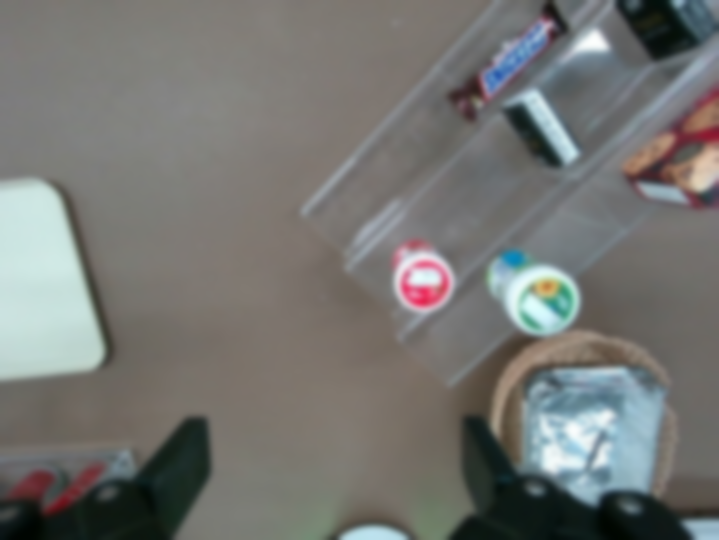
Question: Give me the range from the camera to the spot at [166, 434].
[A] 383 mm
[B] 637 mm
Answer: B

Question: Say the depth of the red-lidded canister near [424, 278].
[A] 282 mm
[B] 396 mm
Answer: B

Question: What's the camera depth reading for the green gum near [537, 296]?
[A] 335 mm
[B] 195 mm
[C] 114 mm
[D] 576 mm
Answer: A

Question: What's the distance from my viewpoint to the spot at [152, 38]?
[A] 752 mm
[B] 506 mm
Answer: B

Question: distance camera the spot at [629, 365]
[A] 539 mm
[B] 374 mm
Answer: A

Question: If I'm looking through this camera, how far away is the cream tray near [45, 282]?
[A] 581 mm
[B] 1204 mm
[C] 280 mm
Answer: A

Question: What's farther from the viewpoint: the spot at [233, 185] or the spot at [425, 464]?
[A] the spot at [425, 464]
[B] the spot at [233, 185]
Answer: A

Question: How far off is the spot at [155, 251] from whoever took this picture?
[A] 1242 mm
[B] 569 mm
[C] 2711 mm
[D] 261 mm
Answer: B

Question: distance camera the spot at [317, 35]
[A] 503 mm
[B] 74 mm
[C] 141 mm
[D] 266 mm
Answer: A

